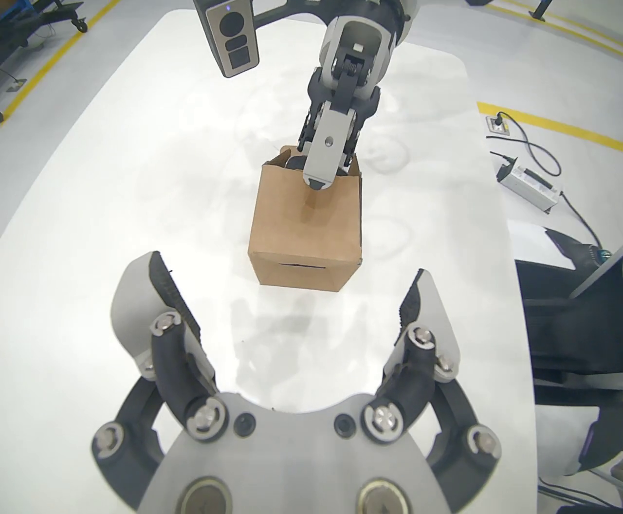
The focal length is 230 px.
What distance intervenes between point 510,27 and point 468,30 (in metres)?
0.549

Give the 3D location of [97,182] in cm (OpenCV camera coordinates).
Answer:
(-24.2, -9.5, 26.8)

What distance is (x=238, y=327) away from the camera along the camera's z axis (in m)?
0.218

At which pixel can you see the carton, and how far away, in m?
(306,228), 0.172 m

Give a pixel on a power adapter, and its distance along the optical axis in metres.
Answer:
(528, 182), 0.973 metres

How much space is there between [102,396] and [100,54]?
2.214m

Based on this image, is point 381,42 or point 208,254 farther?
point 208,254

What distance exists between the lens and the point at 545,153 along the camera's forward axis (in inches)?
44.34

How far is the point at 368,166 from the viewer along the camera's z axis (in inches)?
11.94

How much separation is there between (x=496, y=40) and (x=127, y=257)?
2.759 m

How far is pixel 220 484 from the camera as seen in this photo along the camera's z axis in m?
0.047

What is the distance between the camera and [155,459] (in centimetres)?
6.4

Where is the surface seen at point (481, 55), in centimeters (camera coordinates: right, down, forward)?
(129.0, -144.7, 148.3)

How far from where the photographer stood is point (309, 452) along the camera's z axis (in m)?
0.052

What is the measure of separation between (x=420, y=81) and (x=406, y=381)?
50.0 centimetres

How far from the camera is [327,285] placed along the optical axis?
0.221 m

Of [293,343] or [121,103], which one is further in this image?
[121,103]

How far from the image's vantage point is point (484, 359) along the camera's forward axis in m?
0.220

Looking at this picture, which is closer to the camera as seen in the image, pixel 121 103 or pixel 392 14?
pixel 392 14
